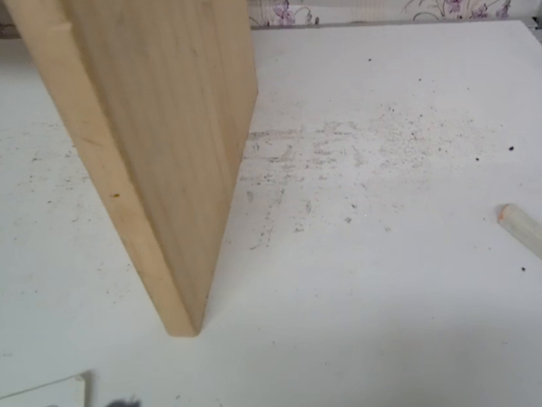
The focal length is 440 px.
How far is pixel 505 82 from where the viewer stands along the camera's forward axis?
13.90 inches

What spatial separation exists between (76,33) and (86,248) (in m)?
0.175

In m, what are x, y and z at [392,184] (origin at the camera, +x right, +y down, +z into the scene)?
(0.084, -0.012, 0.286)

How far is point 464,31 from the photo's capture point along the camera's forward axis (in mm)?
414

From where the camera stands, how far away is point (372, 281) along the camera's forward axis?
24.1 cm

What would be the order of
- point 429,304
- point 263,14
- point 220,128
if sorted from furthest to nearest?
1. point 263,14
2. point 220,128
3. point 429,304

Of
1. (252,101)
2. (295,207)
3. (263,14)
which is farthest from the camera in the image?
(263,14)

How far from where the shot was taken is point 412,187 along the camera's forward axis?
0.930ft

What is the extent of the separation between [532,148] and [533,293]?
12.1 centimetres

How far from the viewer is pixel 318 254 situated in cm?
25.5

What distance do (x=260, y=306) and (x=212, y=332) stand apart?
2.6 cm

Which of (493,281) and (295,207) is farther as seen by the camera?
(295,207)

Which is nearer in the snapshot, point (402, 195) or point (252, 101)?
point (402, 195)

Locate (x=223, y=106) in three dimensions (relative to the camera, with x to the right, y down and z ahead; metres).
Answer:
(-0.024, -0.053, 0.261)

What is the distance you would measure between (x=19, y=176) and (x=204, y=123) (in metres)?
0.159

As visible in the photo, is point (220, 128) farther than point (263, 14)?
No

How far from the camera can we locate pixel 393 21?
47.6 cm

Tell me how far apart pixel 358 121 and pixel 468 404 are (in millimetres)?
200

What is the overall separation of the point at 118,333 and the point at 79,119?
132mm

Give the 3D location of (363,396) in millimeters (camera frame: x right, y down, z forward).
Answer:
(45, 83, 204)

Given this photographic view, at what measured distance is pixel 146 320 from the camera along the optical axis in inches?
9.51

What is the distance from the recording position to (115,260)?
0.878ft

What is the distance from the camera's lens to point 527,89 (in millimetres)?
343
